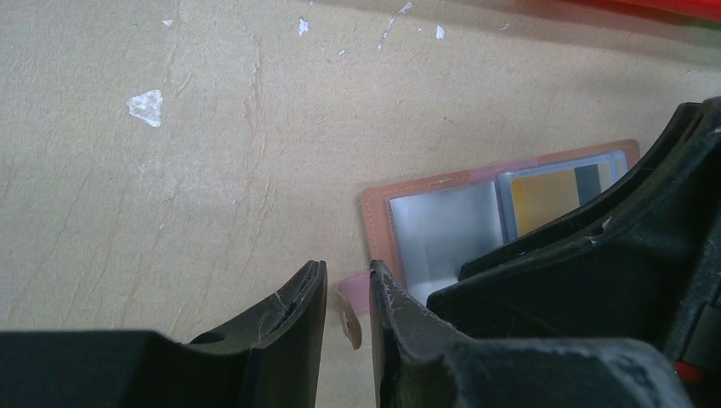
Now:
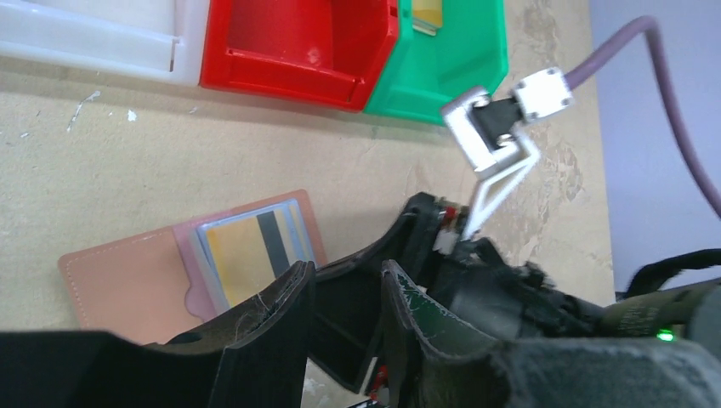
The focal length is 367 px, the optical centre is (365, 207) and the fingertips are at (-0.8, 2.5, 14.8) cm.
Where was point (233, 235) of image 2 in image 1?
[541, 187]
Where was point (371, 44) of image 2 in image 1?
out of view
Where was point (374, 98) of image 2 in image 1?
out of view
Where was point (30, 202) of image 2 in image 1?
[340, 127]
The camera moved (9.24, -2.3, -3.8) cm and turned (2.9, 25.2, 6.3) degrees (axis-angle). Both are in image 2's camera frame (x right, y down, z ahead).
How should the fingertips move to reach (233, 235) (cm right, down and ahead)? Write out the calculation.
Same point in image 1: (541, 187)
Lens distortion: small
Without the rotation = (541, 187) rotated by (-2.9, -25.2, -6.3) degrees = (366, 198)
Parallax in x = 366 - 233 = 133 px
Pixels from centre = 366 - 365 = 1 px
Depth = (focal length * move right - pixels from centre * move ahead) / parallax = (367 * 9.24 - 1 * (-3.8)) / 133 = (3391.08 - (-3.8)) / 133 = 3394.88 / 133 = 25.5 cm
Right of the camera = (x - centre x) * depth / focal length = (233 - 365) * 25.5 / 367 = -9.2 cm
Down from the camera = (y - centre y) * depth / focal length = (235 - 207) * 25.5 / 367 = 1.9 cm
From the fingertips = (right, down, depth) - fingertips = (-9.2, 1.9, 25.5) - (-0.8, 2.5, 14.8) = (-8.4, -0.6, 10.7) cm
If I closed now, would that point be between the fingertips? no
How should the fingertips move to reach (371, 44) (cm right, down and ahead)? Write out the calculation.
Same point in image 1: out of view, so can't triangulate
Depth by eye: about 26.2 cm
Right of the camera = (x - centre x) * depth / focal length = (371 - 365) * 26.2 / 367 = 0.4 cm
Down from the camera = (y - centre y) * depth / focal length = (44 - 207) * 26.2 / 367 = -11.6 cm
From the fingertips = (right, down, depth) - fingertips = (0.4, -11.6, 26.2) - (-0.8, 2.5, 14.8) = (1.2, -14.1, 11.4) cm
If I closed now, would that point be between the fingertips? no
